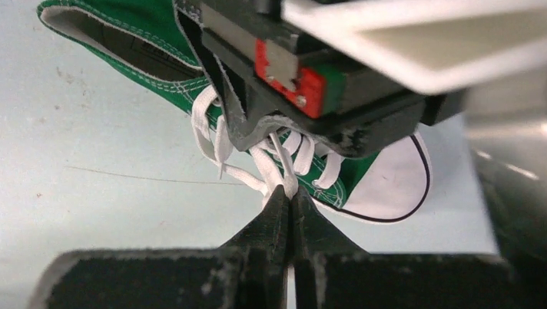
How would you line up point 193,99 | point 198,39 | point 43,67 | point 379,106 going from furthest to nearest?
point 43,67, point 193,99, point 198,39, point 379,106

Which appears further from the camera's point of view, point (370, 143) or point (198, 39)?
point (198, 39)

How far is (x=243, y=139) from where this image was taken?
16.2 centimetres

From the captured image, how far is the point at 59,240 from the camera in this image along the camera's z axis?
29.9 centimetres

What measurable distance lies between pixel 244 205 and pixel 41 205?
0.173 meters

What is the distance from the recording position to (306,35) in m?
0.051

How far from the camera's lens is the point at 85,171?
27.7 cm

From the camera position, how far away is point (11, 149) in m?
0.275

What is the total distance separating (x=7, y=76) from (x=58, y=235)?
13.6cm

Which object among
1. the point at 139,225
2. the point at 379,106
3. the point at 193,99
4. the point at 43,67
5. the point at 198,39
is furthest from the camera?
the point at 139,225

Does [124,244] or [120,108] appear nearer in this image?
[120,108]

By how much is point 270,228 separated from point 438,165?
21.1 centimetres

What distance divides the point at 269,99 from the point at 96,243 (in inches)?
11.52

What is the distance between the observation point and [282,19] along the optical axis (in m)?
0.054

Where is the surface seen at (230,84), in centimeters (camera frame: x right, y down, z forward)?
(-1.7, -2.8, 13.2)

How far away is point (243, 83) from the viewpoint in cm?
13.2

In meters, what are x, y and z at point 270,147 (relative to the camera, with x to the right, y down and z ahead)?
(-0.001, -0.003, 0.160)

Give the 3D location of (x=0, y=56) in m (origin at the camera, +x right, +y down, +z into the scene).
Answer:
(-0.201, -0.072, 0.252)

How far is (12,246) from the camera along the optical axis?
0.303 metres

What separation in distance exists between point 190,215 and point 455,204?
22.3cm

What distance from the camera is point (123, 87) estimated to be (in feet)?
0.833

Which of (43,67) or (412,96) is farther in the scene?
(43,67)

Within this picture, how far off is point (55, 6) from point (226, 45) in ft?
0.458
